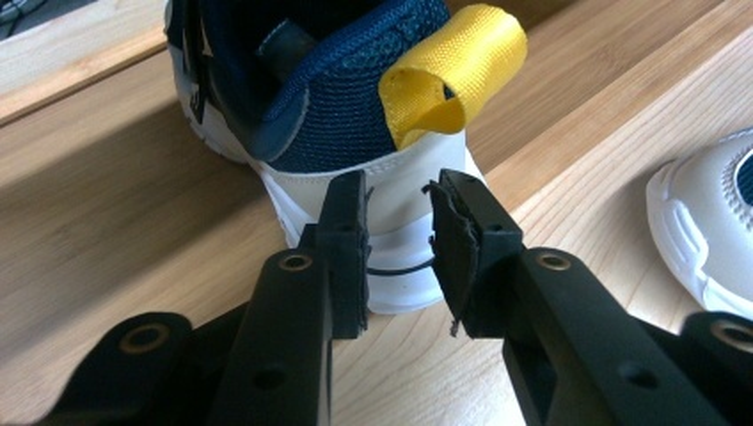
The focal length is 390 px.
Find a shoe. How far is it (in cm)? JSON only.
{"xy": [698, 190], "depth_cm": 14.0}
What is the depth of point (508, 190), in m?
0.188
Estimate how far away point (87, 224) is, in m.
0.186
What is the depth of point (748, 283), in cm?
12.9
